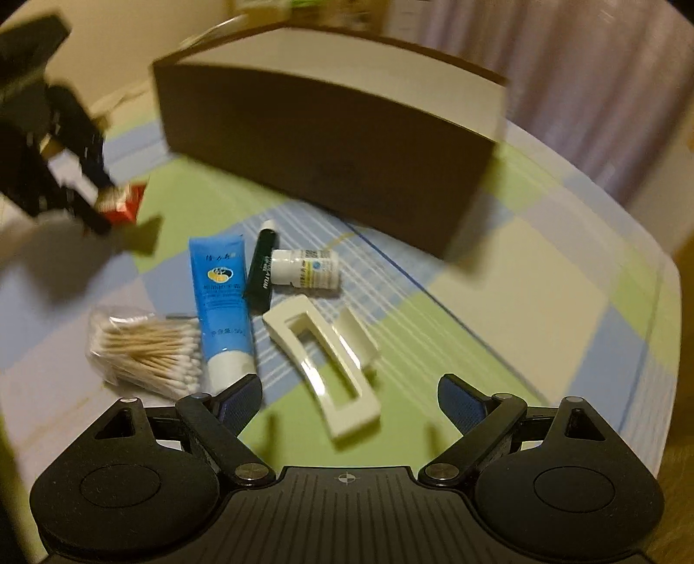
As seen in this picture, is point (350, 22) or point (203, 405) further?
point (350, 22)

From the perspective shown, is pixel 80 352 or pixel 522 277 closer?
pixel 80 352

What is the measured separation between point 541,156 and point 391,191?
0.390m

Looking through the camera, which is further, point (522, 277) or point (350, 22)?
point (350, 22)

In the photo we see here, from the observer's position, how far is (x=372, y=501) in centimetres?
4.9

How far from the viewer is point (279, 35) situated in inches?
14.25

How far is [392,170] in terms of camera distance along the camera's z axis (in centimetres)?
22.1

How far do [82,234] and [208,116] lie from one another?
0.164m

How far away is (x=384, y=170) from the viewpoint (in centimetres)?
22.4

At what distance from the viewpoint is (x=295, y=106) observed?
0.211 m

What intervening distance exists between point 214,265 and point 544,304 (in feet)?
0.903

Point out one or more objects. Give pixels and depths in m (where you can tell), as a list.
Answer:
- dark pen (260,273): 0.219 m
- small bottle (308,267): 0.215 m
- blue tube (224,300): 0.193 m
- white hair clip (330,360)

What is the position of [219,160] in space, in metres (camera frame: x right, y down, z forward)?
(-0.127, -0.140, 0.290)

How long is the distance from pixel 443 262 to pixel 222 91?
24.1cm

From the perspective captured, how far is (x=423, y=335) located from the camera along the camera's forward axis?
0.728 ft

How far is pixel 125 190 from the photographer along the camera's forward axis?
0.200 metres

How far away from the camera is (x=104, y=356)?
0.143 meters

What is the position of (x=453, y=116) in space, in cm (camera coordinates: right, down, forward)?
(14.5, -24.5, 36.9)
